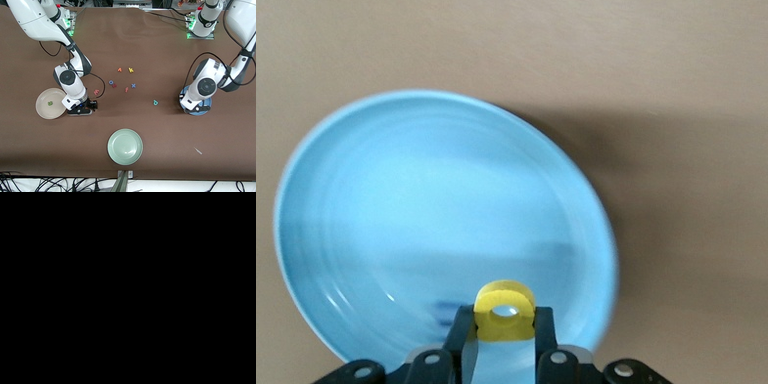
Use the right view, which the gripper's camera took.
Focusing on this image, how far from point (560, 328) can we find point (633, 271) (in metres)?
0.055

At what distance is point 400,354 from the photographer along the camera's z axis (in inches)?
10.01

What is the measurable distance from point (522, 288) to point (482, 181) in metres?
0.082

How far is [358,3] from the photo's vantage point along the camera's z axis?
0.672 feet

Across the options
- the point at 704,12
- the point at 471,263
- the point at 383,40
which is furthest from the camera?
the point at 471,263

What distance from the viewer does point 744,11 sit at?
173mm

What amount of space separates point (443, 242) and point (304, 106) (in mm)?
116

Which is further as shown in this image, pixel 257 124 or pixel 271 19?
pixel 257 124

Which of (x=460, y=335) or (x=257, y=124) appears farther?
(x=257, y=124)

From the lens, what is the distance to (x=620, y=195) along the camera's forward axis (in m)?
0.211

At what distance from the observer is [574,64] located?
19.4 centimetres

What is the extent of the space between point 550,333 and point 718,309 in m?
0.141

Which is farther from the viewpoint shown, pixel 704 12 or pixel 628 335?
pixel 628 335

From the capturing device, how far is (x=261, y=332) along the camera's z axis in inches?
11.55

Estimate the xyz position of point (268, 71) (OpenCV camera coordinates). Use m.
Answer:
(-0.144, -0.071, 0.227)

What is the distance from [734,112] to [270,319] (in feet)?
1.107

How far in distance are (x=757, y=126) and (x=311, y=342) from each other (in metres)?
0.326

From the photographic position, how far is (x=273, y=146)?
24.2 cm

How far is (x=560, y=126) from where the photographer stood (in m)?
0.206

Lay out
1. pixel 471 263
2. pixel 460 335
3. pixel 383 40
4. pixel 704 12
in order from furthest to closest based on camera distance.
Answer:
pixel 471 263, pixel 383 40, pixel 704 12, pixel 460 335

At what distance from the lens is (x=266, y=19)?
21.7 centimetres

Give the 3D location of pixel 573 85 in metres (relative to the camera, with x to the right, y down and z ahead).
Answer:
(0.033, -0.056, 0.198)

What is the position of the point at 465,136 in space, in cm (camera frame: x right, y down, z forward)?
(-2.5, -3.0, 20.5)
